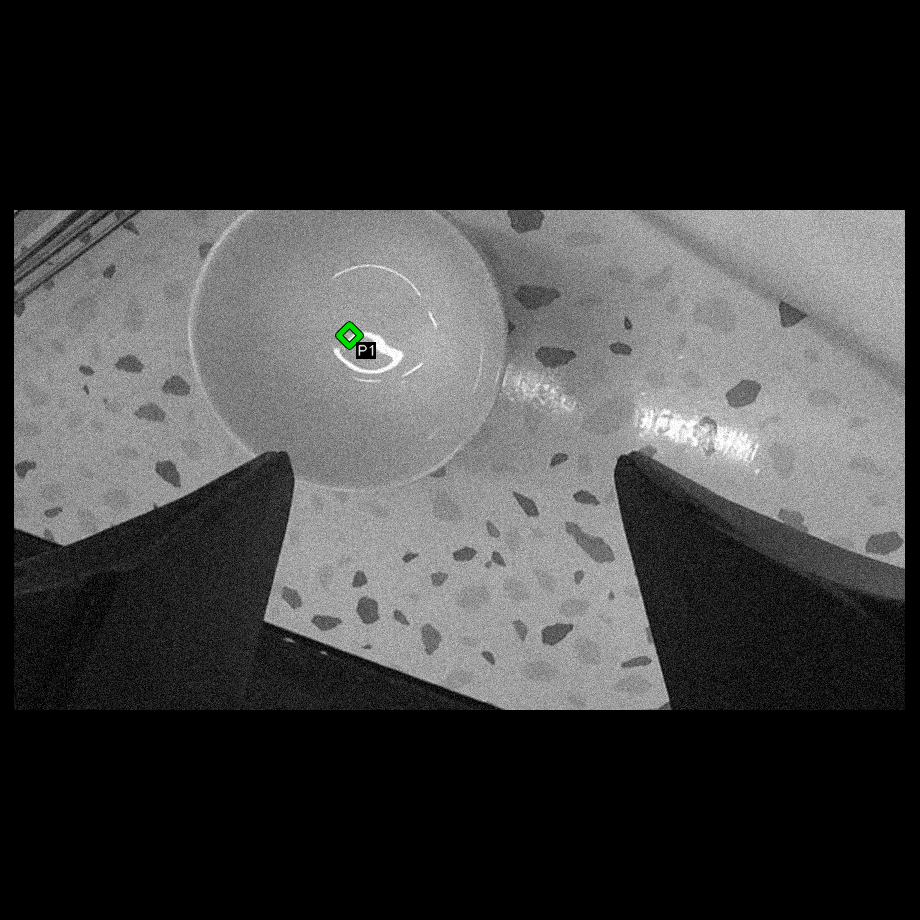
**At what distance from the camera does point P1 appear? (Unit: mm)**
Approximately 279 millimetres.

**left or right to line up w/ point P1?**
Left, no doubt.

